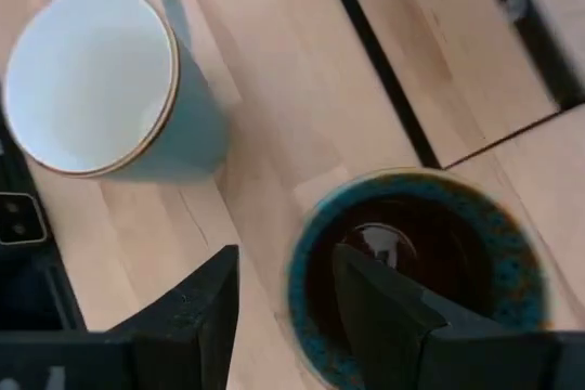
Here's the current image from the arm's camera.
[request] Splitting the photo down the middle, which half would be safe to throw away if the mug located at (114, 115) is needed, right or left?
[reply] Right.
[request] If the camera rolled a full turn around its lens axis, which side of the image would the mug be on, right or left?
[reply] Left.
